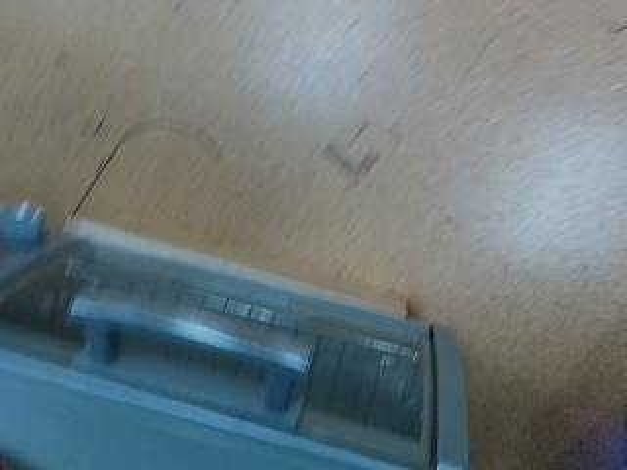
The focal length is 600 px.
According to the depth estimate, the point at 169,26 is 547 millimeters from the camera.
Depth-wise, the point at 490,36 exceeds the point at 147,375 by 175 millimeters.
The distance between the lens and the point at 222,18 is 540 millimeters.
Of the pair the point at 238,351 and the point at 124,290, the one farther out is the point at 124,290.
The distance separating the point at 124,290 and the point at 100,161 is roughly 179 millimeters.
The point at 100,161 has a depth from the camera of 573 millimeters.
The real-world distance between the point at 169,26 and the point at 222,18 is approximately 50 millimeters.
